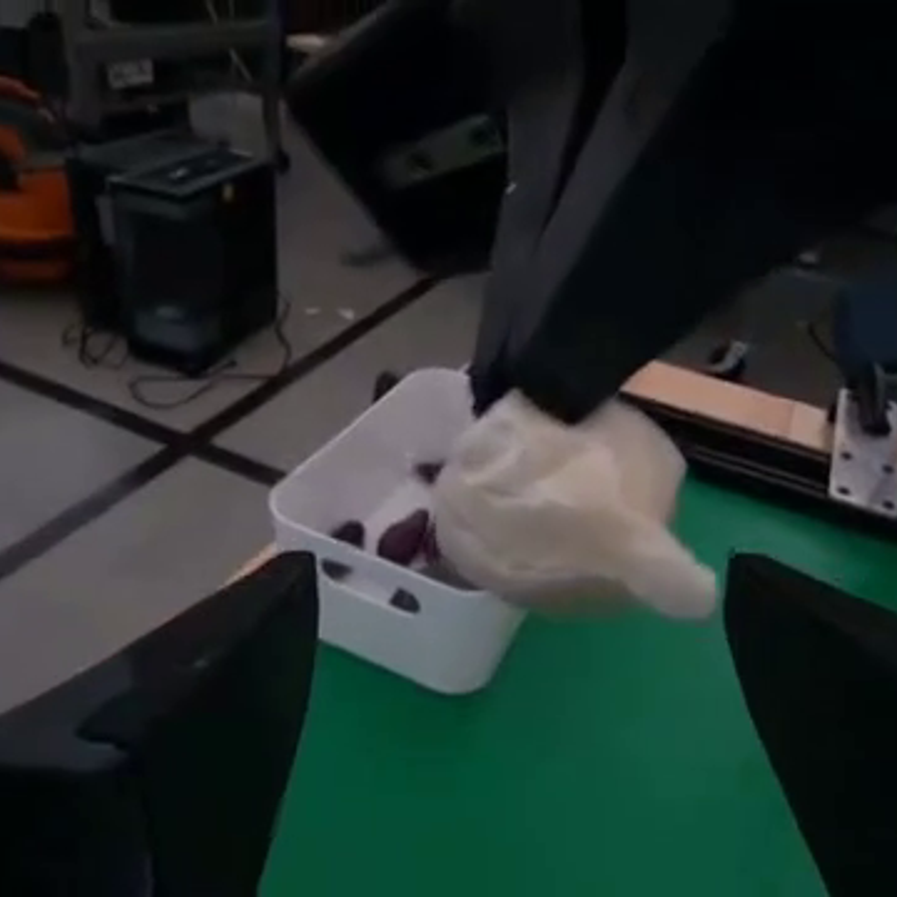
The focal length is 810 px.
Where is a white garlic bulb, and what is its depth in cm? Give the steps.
Pixel: (561, 509)
Edges: (569, 607), (587, 419)
Apparent size = √((587 − 569)² + (607 − 419)²) = 189 px
Physical size ≈ 2.6 cm
Distance from the camera = focal length × physical size / apparent size = 810 × 2.6 / 189 = 11.1 cm
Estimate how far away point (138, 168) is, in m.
2.321
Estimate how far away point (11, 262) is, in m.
2.667
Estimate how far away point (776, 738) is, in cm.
9.4
